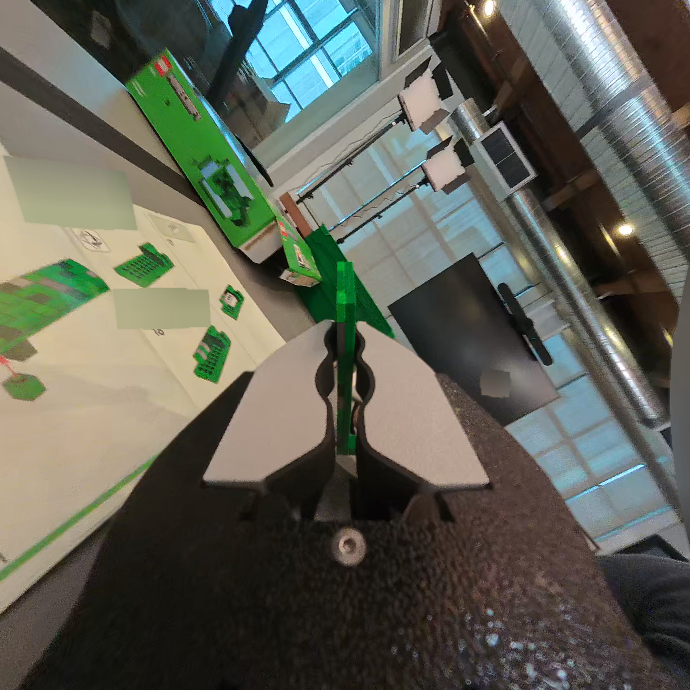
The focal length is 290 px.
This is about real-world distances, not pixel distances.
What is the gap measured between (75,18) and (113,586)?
12.301ft

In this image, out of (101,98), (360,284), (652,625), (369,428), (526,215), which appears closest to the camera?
(369,428)

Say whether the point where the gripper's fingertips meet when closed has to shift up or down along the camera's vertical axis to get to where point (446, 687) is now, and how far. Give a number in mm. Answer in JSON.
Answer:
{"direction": "down", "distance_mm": 52}

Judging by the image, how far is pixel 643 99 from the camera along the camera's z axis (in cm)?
178.3

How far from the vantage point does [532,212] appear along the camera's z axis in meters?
3.227

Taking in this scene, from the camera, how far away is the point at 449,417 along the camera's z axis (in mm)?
80

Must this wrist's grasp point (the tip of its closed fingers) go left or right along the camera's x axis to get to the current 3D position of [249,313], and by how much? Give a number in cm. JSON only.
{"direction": "left", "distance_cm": 10.7}

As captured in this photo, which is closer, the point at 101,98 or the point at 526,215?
the point at 101,98

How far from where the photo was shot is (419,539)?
0.051 m

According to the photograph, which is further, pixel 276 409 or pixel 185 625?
pixel 276 409

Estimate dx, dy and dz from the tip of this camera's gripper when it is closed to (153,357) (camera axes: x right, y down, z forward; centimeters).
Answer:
(-9.6, 1.5, 0.1)

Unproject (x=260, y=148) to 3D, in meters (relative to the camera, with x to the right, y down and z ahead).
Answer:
(-1.108, -2.565, 3.774)

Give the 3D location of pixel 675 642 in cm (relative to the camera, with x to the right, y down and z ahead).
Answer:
(24.5, 22.0, 21.4)

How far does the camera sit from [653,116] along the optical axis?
1790 mm

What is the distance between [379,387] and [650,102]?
293.5cm

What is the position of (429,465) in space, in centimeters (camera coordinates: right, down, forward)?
(2.0, 2.8, 6.7)

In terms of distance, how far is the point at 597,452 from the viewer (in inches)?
168.70

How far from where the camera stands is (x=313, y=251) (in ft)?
2.045

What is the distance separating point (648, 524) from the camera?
167.80 inches

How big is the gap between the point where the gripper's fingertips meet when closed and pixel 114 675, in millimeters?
122

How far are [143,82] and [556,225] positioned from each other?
4425 millimetres

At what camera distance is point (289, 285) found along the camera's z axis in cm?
60.3

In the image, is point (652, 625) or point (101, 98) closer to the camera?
point (652, 625)

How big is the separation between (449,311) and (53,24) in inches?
114.36

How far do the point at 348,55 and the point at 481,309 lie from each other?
3.924 metres

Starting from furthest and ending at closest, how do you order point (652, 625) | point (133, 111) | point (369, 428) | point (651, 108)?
point (651, 108), point (133, 111), point (652, 625), point (369, 428)

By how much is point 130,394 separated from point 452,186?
2262 mm
